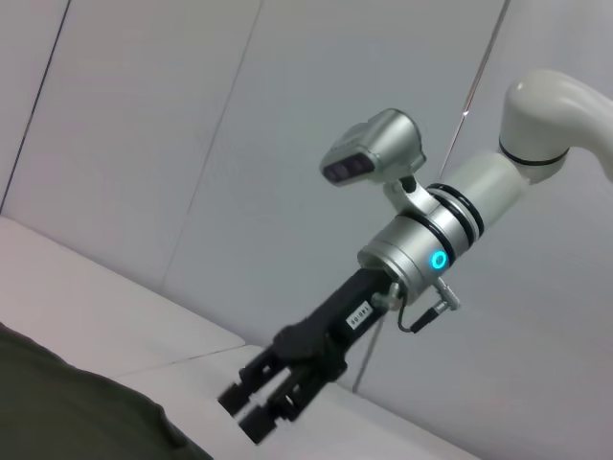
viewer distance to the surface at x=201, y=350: 78.3 centimetres
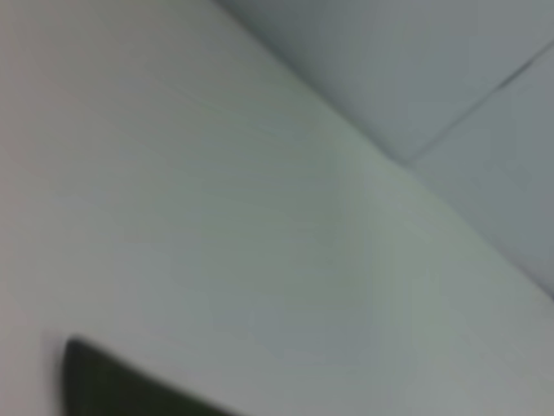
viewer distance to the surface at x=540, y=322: 98.7 centimetres
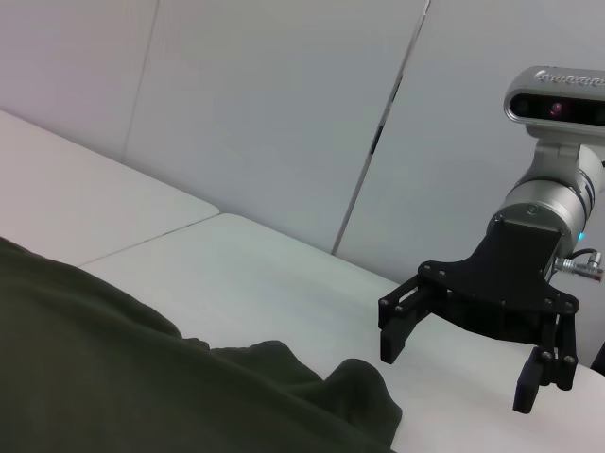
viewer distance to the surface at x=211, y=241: 72.3 centimetres
